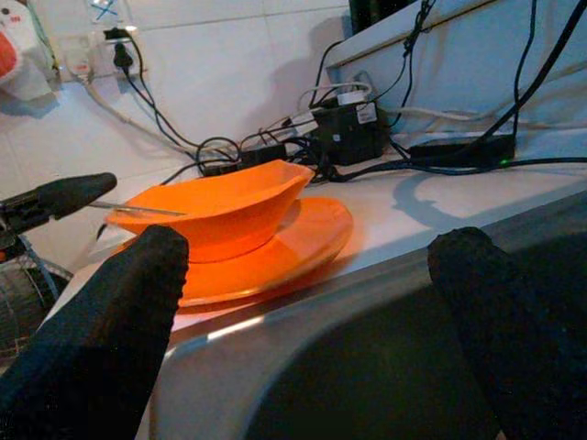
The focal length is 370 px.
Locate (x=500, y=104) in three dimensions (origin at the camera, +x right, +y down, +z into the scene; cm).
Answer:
(25.5, -13.8, 45.4)

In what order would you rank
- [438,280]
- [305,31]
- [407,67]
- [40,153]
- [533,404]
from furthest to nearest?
[305,31]
[40,153]
[407,67]
[438,280]
[533,404]

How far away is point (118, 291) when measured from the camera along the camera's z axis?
0.225 feet

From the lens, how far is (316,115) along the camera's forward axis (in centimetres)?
71.1

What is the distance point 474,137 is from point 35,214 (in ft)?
1.672

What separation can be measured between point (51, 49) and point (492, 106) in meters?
0.731

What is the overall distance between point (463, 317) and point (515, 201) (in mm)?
295

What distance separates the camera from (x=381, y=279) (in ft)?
0.801

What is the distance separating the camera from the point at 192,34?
2.454 feet

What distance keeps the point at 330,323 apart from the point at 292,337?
2.5 centimetres

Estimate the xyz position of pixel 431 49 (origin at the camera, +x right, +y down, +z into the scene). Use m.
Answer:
(0.206, -0.249, 0.550)

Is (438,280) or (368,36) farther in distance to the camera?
(368,36)

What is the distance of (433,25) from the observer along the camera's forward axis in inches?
20.91

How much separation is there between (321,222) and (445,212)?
116mm

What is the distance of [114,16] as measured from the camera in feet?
2.249

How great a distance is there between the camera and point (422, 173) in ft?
1.622

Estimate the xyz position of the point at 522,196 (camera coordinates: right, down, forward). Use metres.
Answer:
(0.208, -0.017, 0.335)

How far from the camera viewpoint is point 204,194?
415 mm

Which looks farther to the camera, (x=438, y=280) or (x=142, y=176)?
(x=142, y=176)

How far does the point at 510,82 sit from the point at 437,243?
1.418 ft

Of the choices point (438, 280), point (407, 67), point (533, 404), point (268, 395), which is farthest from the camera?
point (407, 67)

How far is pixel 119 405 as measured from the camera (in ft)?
0.210

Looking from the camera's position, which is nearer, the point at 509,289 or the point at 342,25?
the point at 509,289
